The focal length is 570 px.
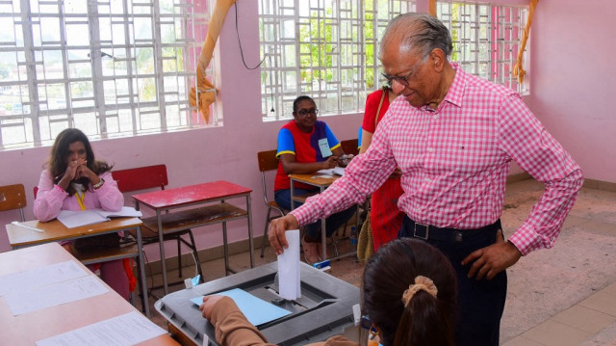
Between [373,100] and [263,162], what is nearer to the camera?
[373,100]

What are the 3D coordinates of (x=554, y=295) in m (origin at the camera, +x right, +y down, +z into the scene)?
(1.69, 0.83, 3.86)

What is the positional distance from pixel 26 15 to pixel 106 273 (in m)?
1.88

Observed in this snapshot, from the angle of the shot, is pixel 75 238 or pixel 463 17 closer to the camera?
pixel 75 238

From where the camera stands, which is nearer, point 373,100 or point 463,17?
point 373,100

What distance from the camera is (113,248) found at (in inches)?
134

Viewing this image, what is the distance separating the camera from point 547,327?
3.39 metres

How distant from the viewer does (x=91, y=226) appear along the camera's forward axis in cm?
320

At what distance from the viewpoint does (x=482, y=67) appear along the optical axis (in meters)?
7.20

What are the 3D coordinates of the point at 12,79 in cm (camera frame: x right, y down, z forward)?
(-202, -64, 388)

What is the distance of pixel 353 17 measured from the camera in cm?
565

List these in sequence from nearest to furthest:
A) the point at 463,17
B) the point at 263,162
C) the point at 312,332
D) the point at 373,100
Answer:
the point at 312,332
the point at 373,100
the point at 263,162
the point at 463,17

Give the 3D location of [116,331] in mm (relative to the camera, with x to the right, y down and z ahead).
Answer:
(-539, 445, 1594)

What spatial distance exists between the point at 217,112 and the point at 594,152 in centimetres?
490

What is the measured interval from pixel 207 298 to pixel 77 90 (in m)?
3.12

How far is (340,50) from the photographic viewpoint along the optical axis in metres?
5.56

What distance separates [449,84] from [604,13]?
238 inches

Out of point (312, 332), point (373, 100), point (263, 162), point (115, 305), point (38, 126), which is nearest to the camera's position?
point (312, 332)

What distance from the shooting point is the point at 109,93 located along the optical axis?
14.0 ft

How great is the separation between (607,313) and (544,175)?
236 centimetres

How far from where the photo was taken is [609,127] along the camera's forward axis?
686 cm

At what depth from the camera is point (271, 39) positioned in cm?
508

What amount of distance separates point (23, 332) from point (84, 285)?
1.10ft
